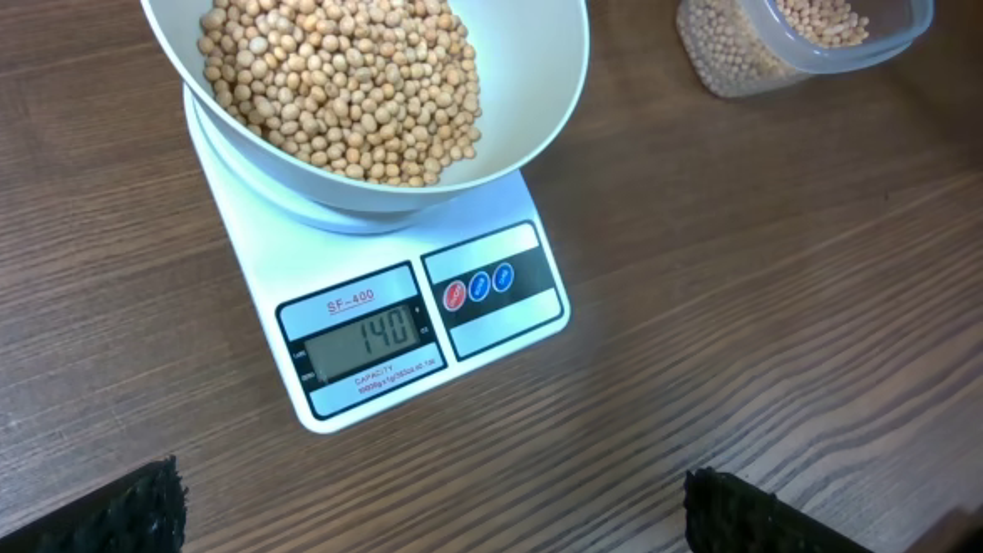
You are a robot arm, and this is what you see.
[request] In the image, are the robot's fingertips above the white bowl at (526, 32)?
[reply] no
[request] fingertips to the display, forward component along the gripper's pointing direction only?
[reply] 150 mm
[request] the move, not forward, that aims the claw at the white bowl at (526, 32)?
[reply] 36 mm to the right, then 74 mm up
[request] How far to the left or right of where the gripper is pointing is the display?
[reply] 38 mm to the left
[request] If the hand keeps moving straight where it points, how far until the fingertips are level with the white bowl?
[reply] 210 mm
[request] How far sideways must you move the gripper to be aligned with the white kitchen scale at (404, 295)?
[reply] 21 mm to the left
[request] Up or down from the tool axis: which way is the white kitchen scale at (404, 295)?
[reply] down
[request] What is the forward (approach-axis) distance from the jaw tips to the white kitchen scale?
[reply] 167 mm
